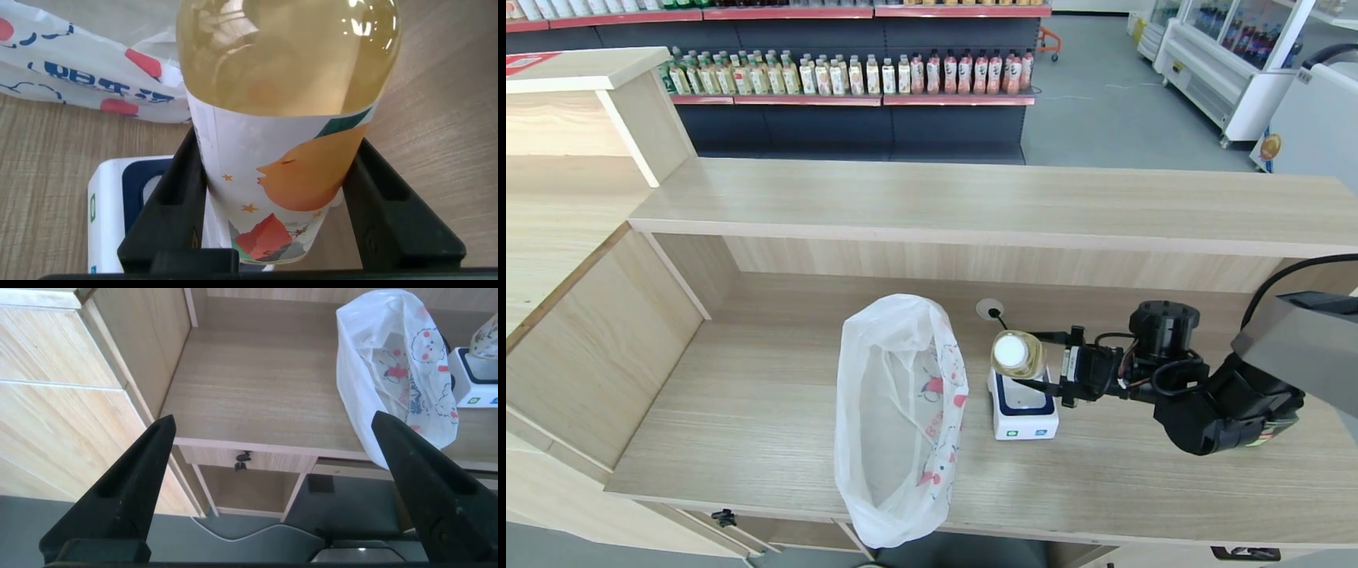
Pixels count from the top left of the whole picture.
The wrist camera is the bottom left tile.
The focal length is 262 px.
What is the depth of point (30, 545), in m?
1.050
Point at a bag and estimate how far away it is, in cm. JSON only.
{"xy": [397, 366], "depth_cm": 56.3}
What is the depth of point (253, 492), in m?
1.005
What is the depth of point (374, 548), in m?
1.012
